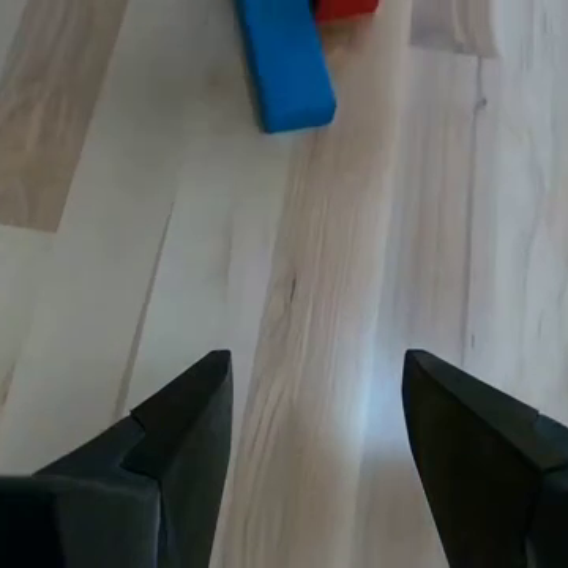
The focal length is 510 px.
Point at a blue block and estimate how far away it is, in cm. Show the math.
Location: (292, 81)
Endpoints: (251, 69), (322, 53)
Span in the image = √((322 - 251)² + (69 - 53)²) = 73 px
Real span ≈ 3.1 cm
Depth = focal length × real span / span in the image = 510 × 3.1 / 73 = 21.7 cm
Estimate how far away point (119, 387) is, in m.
0.19
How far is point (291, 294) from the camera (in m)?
0.20
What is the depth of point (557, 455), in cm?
6.3
